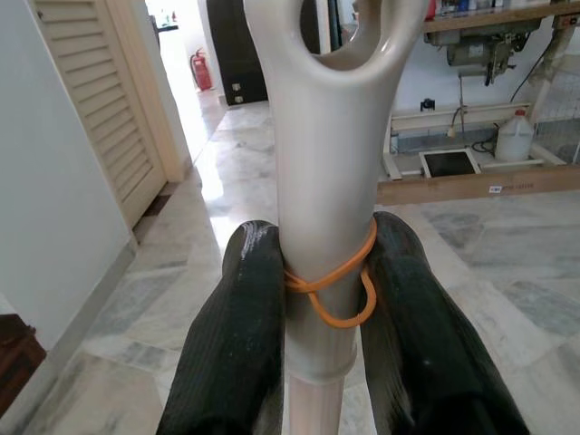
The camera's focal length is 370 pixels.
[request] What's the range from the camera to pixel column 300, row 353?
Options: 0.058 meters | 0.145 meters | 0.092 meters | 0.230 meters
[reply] 0.092 meters
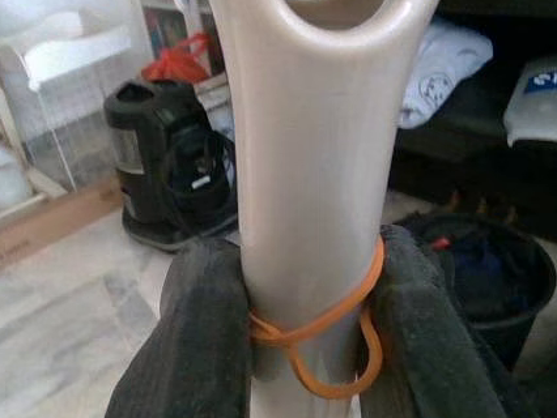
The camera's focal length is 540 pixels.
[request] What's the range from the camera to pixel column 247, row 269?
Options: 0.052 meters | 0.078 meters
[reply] 0.078 meters
